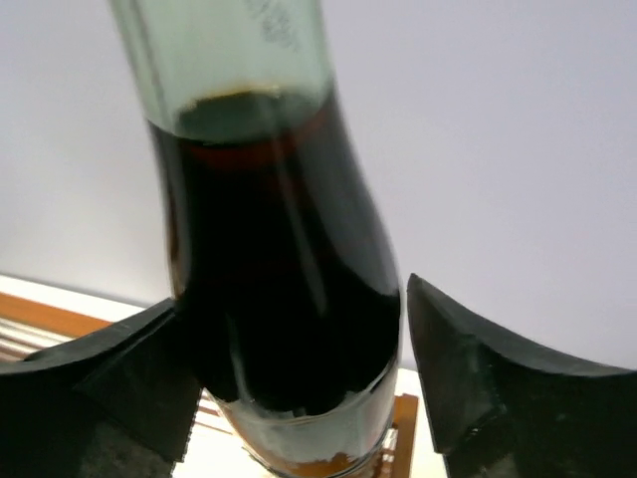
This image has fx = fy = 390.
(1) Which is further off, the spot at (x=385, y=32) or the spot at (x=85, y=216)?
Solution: spot at (x=85, y=216)
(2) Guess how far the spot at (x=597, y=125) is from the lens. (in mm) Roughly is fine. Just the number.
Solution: 265
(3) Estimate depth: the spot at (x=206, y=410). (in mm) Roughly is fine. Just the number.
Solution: 274
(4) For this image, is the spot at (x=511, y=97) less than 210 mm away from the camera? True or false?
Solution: false
